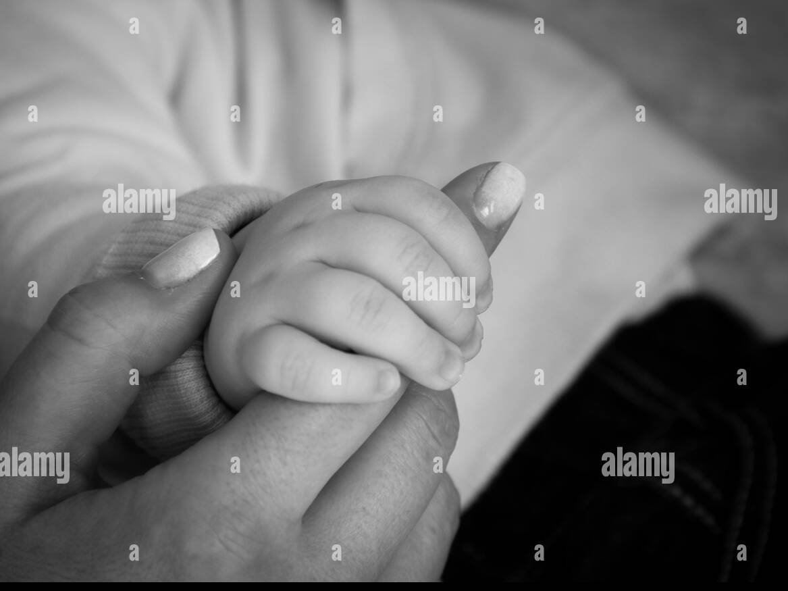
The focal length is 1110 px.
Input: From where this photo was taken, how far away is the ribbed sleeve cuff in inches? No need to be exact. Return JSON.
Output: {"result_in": 8}
